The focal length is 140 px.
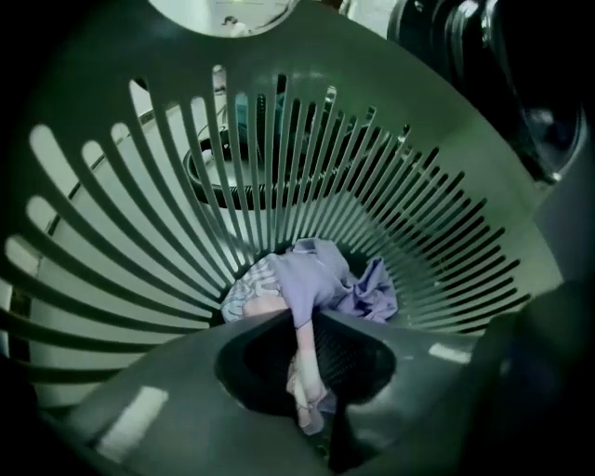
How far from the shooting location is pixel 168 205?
61 millimetres

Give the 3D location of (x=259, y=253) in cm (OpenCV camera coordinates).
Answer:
(-5.2, 1.7, 18.9)

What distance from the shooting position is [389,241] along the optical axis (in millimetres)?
193

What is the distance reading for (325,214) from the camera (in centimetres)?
18.9

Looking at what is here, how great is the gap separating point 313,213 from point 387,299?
0.170m

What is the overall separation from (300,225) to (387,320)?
7.82 inches

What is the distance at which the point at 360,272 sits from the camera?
21.9 centimetres

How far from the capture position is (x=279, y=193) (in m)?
0.136

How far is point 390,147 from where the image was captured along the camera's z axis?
108 millimetres

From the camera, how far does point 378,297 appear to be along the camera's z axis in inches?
7.19

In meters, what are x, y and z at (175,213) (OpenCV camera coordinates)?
(-0.073, -0.016, 0.068)

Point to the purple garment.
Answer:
(321, 274)

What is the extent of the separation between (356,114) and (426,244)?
0.179 m

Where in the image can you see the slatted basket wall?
(121,214)

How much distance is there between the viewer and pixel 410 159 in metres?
0.110
